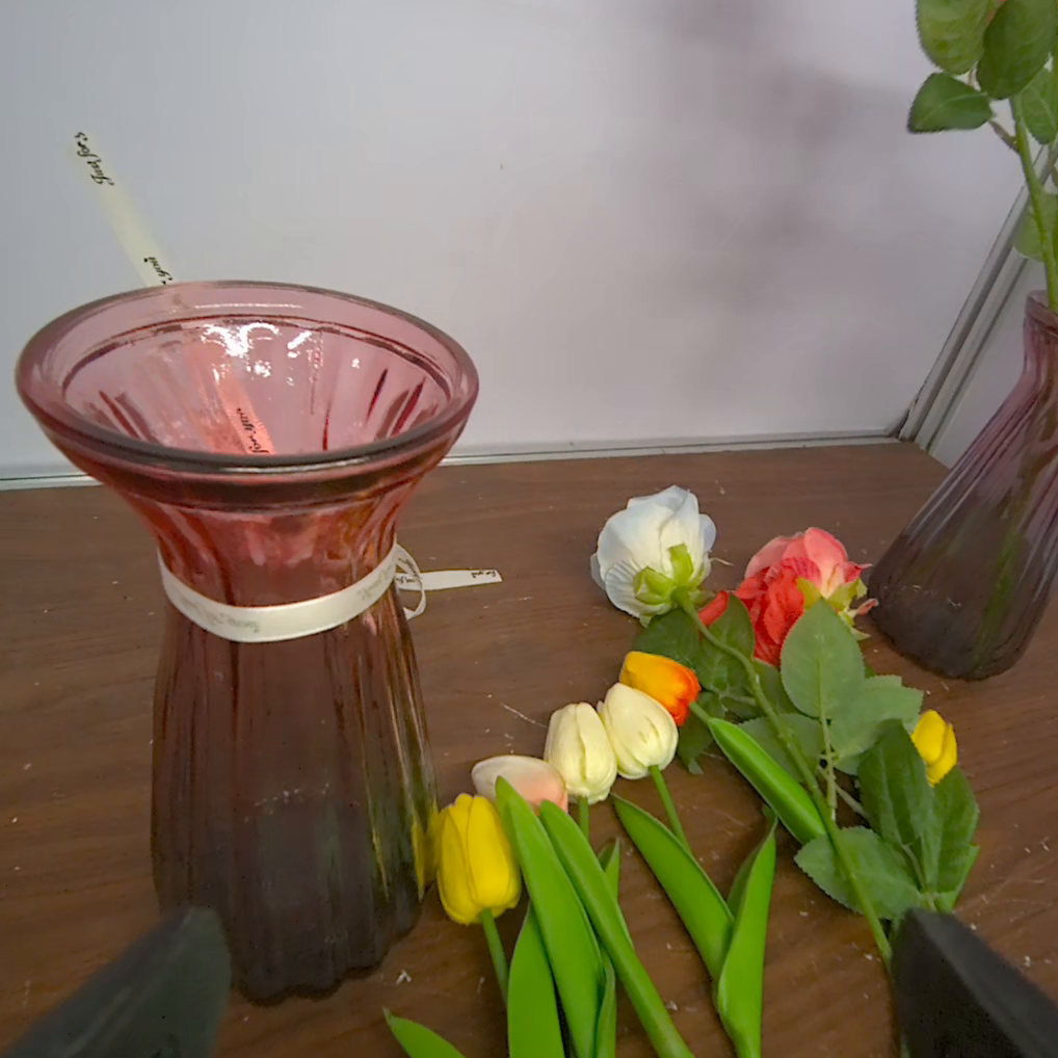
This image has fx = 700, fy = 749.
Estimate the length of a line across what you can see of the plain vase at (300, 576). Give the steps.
True size ≈ 21.3 cm
Edge pixels: (220, 282), (399, 937)
Size in pixels = √((399 - 220)² + (937 - 282)²) = 679 px
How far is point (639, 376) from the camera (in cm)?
62.7
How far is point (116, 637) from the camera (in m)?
0.370
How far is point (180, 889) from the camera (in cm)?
22.4
